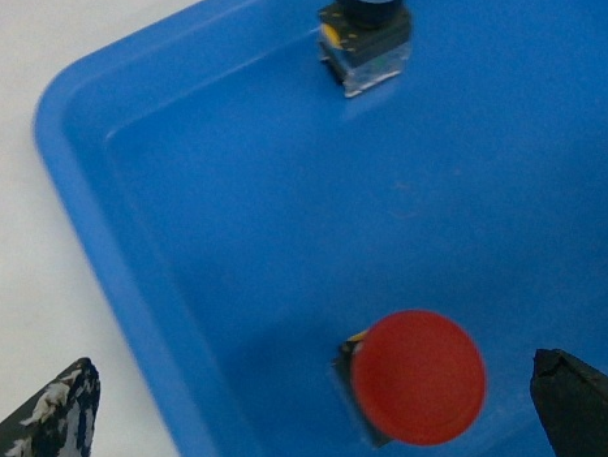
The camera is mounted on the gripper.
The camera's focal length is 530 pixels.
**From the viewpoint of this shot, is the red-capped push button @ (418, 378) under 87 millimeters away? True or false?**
false

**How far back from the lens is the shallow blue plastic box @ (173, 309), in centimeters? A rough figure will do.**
22 centimeters

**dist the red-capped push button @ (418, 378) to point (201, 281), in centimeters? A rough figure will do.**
12 centimeters

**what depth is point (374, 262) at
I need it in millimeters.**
237 millimeters

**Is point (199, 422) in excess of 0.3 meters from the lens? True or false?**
false

